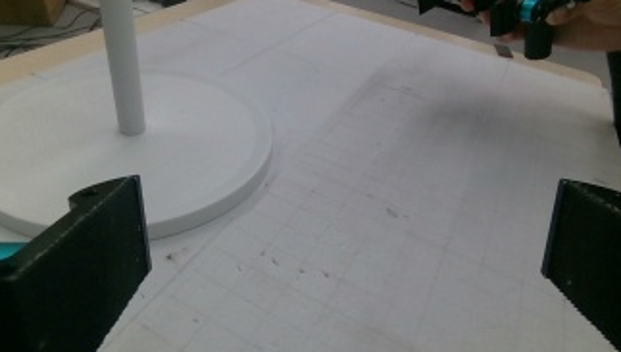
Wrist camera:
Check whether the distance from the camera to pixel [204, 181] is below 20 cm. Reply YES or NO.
NO
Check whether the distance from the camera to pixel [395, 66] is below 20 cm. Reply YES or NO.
NO
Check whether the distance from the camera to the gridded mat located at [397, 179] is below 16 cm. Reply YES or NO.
NO
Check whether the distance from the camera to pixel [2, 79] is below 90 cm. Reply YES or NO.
YES
